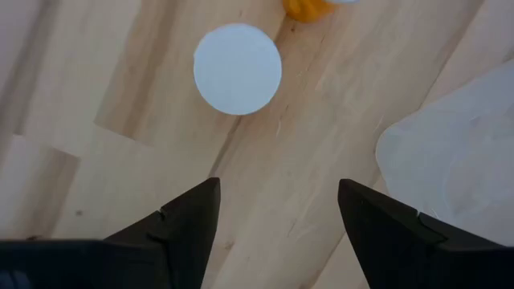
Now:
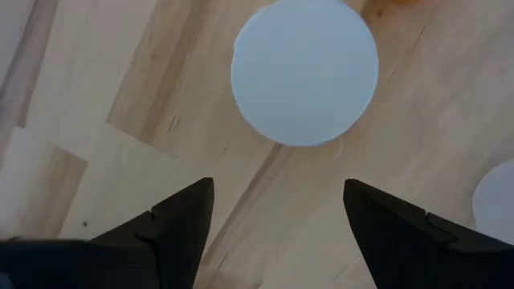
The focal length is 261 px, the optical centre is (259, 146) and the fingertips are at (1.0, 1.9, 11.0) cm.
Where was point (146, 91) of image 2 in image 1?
[127, 95]
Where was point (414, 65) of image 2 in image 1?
[321, 63]
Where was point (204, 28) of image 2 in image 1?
[169, 46]
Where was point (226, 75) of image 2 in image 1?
[190, 78]
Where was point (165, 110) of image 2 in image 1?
[143, 109]
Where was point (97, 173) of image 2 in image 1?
[89, 168]
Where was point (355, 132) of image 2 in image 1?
[288, 116]
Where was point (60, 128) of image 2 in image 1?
[54, 132]
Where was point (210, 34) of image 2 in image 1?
[174, 50]
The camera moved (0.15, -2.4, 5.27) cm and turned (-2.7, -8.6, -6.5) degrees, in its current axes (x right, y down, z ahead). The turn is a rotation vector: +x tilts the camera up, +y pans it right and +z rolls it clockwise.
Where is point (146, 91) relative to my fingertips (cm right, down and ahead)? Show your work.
In image 1: (127, 95)
Lens distortion: small
Without the rotation = (127, 95) rotated by (2.7, 8.6, 6.5) degrees = (179, 74)
Parallax in x = 179 − 146 = 33 px
Pixels from centre = 179 − 259 = -80 px
Depth = (focal length × move right − pixels from centre × move ahead) / parallax = (261 × 0.15 − (-80) × 5.27) / 33 = (39.15 − (-421.6)) / 33 = 460.75 / 33 = 14.0 cm
Right of the camera = (x − centre x) × depth / focal length = (146 − 259) × 14.0 / 261 = -6.1 cm
Down from the camera = (y − centre y) × depth / focal length = (91 − 146) × 14.0 / 261 = -3.0 cm
Offset = (right, down, depth) − fingertips = (-6.1, -3.0, 14.0) − (1.0, 1.9, 11.0) = (-7.1, -4.9, 3.0) cm
Between the fingers? no
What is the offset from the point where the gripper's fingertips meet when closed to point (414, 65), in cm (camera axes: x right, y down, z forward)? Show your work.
In image 1: (321, 63)
Lens distortion: small
Without the rotation = (321, 63) rotated by (2.7, 8.6, 6.5) degrees = (376, 55)
Parallax in x = 376 − 414 = -38 px
Pixels from centre = 376 − 259 = 117 px
Depth = (focal length × move right − pixels from centre × move ahead) / parallax = (261 × 0.15 − 117 × 5.27) / (-38) = (39.15 − 616.59) / (-38) = -577.44 / (-38) = 15.2 cm
Right of the camera = (x − centre x) × depth / focal length = (414 − 259) × 15.2 / 261 = 9.0 cm
Down from the camera = (y − centre y) × depth / focal length = (65 − 146) × 15.2 / 261 = -4.7 cm
Offset = (right, down, depth) − fingertips = (9.0, -4.7, 15.2) − (1.0, 1.9, 11.0) = (8.0, -6.6, 4.2) cm
Between the fingers? no
